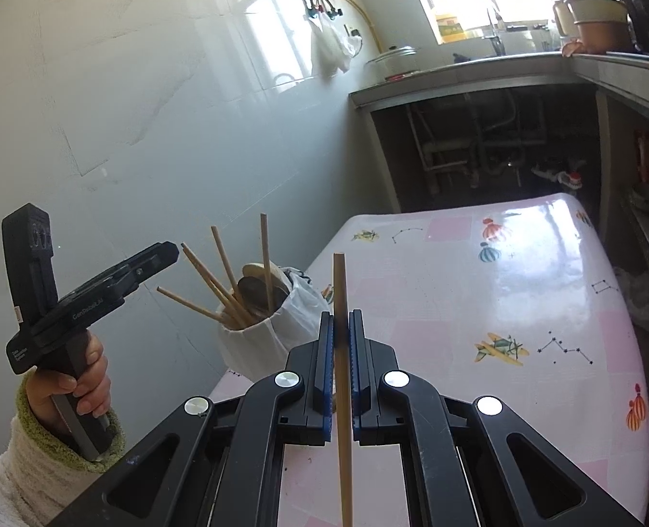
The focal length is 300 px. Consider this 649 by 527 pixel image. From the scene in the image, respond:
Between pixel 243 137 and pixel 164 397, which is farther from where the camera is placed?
pixel 243 137

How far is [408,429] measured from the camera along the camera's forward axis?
6.2 centimetres

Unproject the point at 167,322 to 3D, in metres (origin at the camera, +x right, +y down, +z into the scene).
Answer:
(-0.377, 0.145, 0.630)

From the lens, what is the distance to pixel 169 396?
0.618m

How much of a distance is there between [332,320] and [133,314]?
63.3cm

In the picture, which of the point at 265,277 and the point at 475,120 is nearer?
the point at 265,277

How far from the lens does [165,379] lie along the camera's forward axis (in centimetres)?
61.4

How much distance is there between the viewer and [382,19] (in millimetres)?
1239

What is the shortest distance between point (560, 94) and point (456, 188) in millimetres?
889

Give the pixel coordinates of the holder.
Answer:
[266,343]

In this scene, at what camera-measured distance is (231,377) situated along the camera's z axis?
0.454 metres

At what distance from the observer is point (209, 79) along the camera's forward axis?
656 millimetres

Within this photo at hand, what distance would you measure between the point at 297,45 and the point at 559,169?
1191 millimetres

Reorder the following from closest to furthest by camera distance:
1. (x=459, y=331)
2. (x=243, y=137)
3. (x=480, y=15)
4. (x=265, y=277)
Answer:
1. (x=265, y=277)
2. (x=459, y=331)
3. (x=243, y=137)
4. (x=480, y=15)

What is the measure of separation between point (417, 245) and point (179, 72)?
72.9 centimetres

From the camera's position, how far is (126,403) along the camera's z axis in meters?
0.526

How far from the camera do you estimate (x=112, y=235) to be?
1.703 ft

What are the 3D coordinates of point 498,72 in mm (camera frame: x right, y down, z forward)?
(620, -693, 767)
